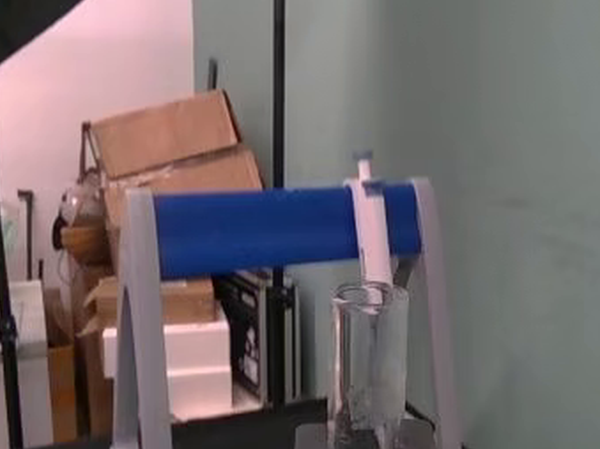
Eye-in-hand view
### Estimate the true distance between the point at 13,342 and the test tube at 367,410. A rough figure will do. Answer in a sentence.
They're about 106 cm apart.

### What is the distance between the point at 209,234 and the point at 101,258, measured point to point? A rough figure will do. Tell me briefly.
Approximately 170 cm.

### I'm checking: the test tube at 367,410 further than 7 cm from the camera?
yep

### which is deeper the point at 96,403 or the point at 91,304
Answer in a sentence.
The point at 96,403 sits farther back.

